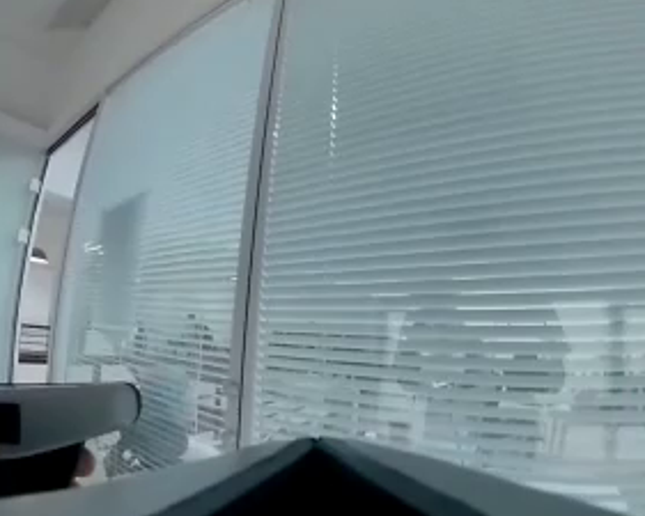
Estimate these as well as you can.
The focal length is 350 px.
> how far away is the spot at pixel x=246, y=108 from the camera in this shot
852 millimetres
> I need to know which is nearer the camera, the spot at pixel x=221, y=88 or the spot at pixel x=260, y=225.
The spot at pixel x=260, y=225
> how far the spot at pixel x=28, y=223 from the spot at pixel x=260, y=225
2098 millimetres
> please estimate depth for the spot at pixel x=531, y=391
413 millimetres
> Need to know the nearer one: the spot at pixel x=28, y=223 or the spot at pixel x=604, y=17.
The spot at pixel x=604, y=17
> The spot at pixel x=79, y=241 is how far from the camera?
1254 millimetres
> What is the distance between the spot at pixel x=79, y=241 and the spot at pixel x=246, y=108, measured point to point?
939 millimetres
